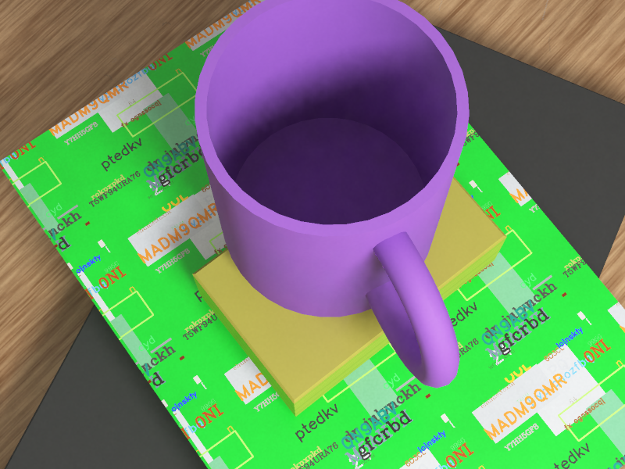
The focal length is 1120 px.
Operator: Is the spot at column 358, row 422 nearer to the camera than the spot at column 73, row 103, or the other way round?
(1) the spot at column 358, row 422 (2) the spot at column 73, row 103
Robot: (1) the spot at column 358, row 422
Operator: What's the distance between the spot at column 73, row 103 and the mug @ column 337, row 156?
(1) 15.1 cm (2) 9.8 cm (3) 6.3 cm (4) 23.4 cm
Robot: (1) 15.1 cm
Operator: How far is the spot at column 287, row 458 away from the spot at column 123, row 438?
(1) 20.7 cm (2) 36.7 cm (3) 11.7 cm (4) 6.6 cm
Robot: (4) 6.6 cm
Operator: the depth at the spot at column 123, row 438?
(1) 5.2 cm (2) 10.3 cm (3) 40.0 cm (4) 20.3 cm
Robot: (3) 40.0 cm
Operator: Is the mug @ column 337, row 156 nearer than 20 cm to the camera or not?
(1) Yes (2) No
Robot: (2) No
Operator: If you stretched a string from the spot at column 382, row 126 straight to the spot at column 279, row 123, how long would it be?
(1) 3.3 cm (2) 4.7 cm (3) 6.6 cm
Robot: (1) 3.3 cm
